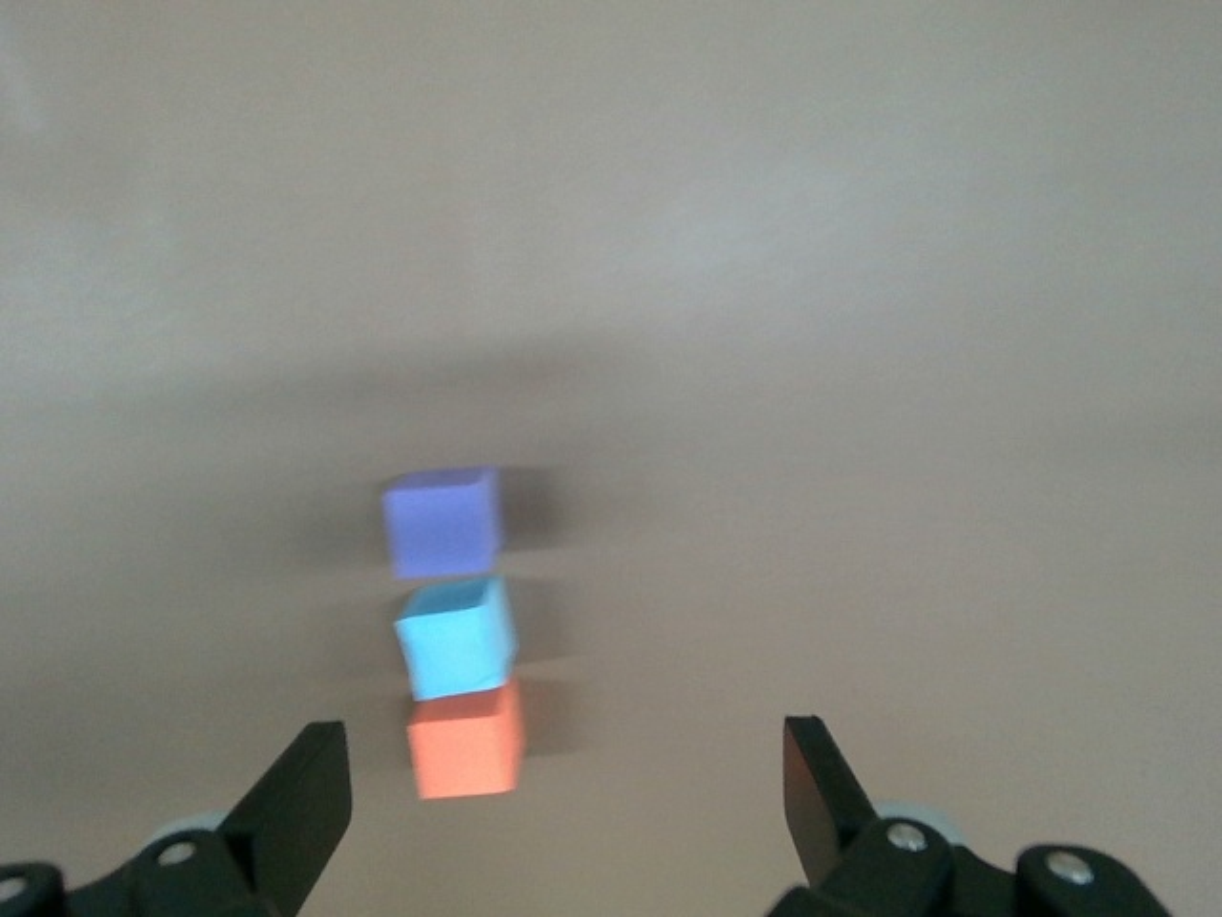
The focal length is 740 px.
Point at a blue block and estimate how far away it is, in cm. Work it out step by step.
Location: (455, 625)
Edges: (403, 647), (512, 628)
Span in pixels = sqrt((512 - 403)**2 + (647 - 628)**2) = 111 px
True span ~ 8.2 cm
Depth = focal length * true span / span in pixels = 740 * 8.2 / 111 = 54.7 cm
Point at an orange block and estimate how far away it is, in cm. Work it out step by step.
Location: (464, 736)
Edges: (411, 746), (522, 732)
Span in pixels = sqrt((522 - 411)**2 + (746 - 732)**2) = 112 px
True span ~ 8.5 cm
Depth = focal length * true span / span in pixels = 740 * 8.5 / 112 = 56.2 cm
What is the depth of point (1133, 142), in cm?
48.1
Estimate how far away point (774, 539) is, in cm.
54.4
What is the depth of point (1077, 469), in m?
0.530
